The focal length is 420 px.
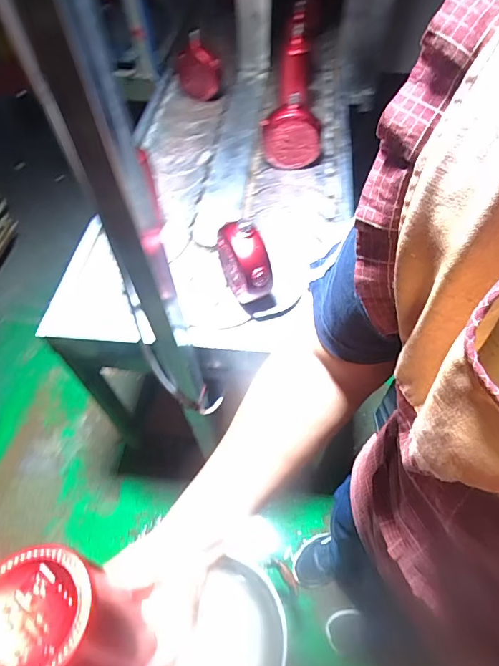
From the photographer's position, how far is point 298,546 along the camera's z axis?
45.04 inches

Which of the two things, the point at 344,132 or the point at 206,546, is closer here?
the point at 206,546

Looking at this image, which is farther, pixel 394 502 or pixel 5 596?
pixel 394 502

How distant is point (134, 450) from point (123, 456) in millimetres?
36

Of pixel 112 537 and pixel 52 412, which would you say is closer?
pixel 112 537

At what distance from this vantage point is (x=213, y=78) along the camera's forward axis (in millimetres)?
1126

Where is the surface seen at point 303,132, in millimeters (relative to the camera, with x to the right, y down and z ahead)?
(119, -439, 913)

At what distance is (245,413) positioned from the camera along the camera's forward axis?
1.285ft

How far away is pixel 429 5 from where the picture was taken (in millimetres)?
1298

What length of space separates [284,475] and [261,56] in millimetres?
1355

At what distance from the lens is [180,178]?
97.7 centimetres

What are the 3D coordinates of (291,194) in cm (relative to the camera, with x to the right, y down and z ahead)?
(9.5, -31.1, 93.7)

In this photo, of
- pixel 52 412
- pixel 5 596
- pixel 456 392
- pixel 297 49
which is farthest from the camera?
pixel 52 412

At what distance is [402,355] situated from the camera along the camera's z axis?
264 mm

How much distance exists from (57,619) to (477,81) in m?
0.334

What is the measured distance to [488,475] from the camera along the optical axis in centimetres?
19.9

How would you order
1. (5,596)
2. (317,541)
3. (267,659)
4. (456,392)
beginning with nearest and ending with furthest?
1. (456,392)
2. (5,596)
3. (267,659)
4. (317,541)

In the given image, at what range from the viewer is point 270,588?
3.028ft

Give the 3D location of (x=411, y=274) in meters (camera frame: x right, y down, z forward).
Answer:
(0.087, -0.032, 0.227)

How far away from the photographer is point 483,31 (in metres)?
0.170

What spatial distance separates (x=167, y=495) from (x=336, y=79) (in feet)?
4.248

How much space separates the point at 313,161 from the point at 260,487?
83.1 centimetres

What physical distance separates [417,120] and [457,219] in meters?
0.051
